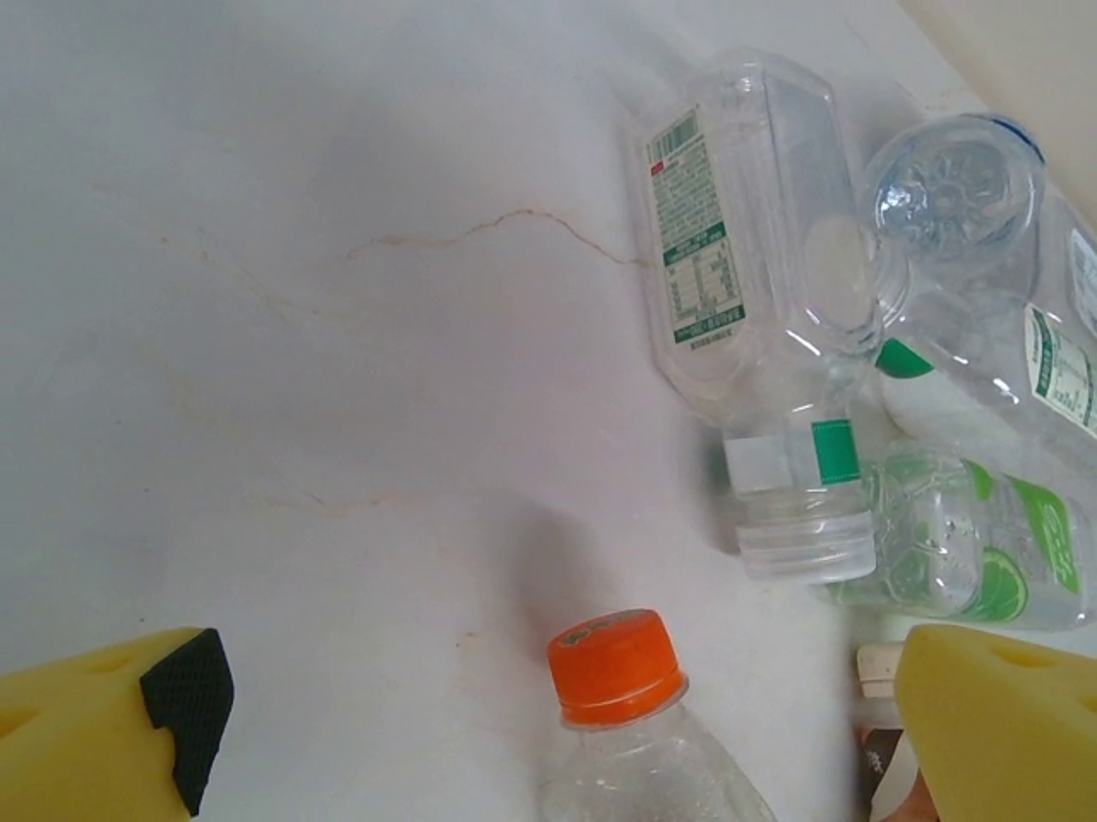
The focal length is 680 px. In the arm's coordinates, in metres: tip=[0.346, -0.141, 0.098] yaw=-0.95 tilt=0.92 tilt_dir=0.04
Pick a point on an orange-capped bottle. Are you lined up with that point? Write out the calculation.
Orange-capped bottle: at (614, 665)
Spot straight below the gripper: (360, 639)
Error right in the picture ≈ 0.048 m
Error up in the picture ≈ -0.006 m
Picture right, in the arm's axes = (cos(yaw), sin(yaw)) = (cos(-0.95), sin(-0.95)) = (0.582, -0.813)
Picture up, in the arm's axes = (-sin(yaw), cos(yaw)) = (0.813, 0.582)
Move = error right * picture right + error up * picture up = 0.048 * (0.582, -0.813) + (-0.006) * (0.813, 0.582) = (0.023, -0.043) m
New position = tip + move = (0.346, -0.141) + (0.023, -0.043) = (0.369, -0.184) m
Distance to move = sqrt(0.023^2 + (-0.043)^2) = 0.049 m
Lined up (within 0.02 m)? 0.049 >= 0.02, so no
